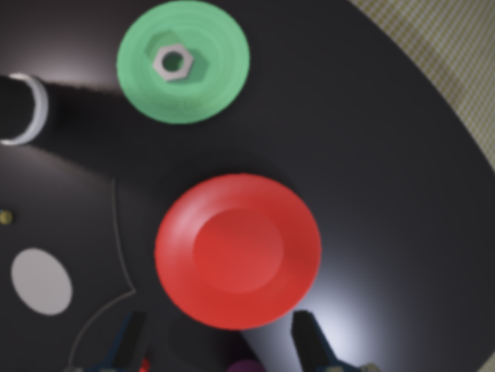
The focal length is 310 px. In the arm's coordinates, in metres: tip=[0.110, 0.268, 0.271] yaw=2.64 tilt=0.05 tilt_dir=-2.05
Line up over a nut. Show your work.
Nut: at (171, 53)
Spot straight below the gripper: (219, 214)
Offset right in the image: about -0.051 m
Offset up in the image: about 0.183 m
Image right, in the arm's axes = (cos(yaw), sin(yaw)) = (cos(2.64), sin(2.64)) = (-0.877, 0.481)
Image up, in the arm's axes = (-sin(yaw), cos(yaw)) = (-0.481, -0.877)
Move = offset right * image right + offset up * image up = -0.051 * (-0.877, 0.481) + 0.183 * (-0.481, -0.877) = (-0.043, -0.185) m
New position = tip + move = (0.110, 0.268) + (-0.043, -0.185) = (0.067, 0.083) m
Distance to move = sqrt((-0.043)^2 + (-0.185)^2) = 0.190 m
Lined up already (within 0.02 m)? 0.190 >= 0.02, so no
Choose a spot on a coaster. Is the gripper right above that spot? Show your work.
Coaster: at (41, 281)
Spot straight below the gripper: (219, 214)
Offset right in the image: about -0.252 m
Offset up in the image: about -0.091 m
Image right, in the arm's axes = (cos(yaw), sin(yaw)) = (cos(2.64), sin(2.64)) = (-0.877, 0.481)
Image up, in the arm's axes = (-sin(yaw), cos(yaw)) = (-0.481, -0.877)
Move = offset right * image right + offset up * image up = -0.252 * (-0.877, 0.481) + (-0.091) * (-0.481, -0.877) = (0.265, -0.041) m
New position = tip + move = (0.110, 0.268) + (0.265, -0.041) = (0.375, 0.227) m
Distance to move = sqrt(0.265^2 + (-0.041)^2) = 0.268 m
Lined up (within 0.02 m)? 0.268 >= 0.02, so no
